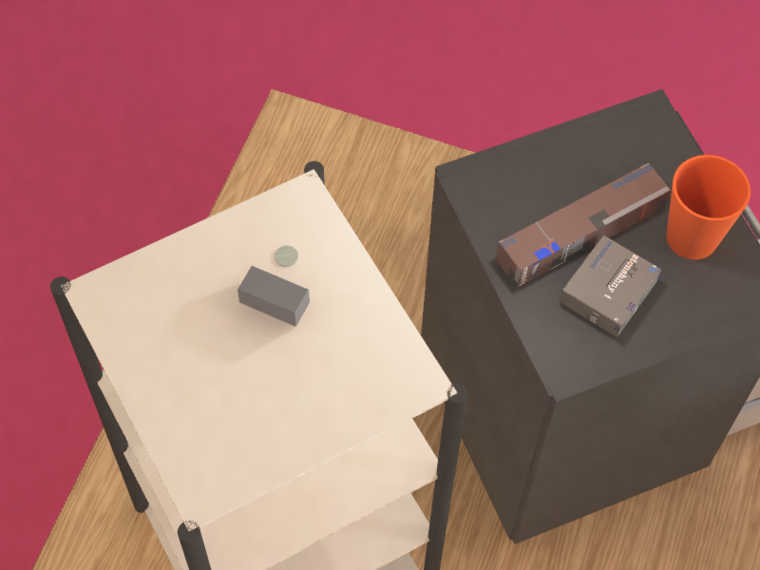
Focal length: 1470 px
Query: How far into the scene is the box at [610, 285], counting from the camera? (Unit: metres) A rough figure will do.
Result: About 1.6 metres.
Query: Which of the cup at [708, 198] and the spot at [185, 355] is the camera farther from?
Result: The cup at [708, 198].
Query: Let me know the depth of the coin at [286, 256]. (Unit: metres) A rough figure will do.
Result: About 1.4 metres.
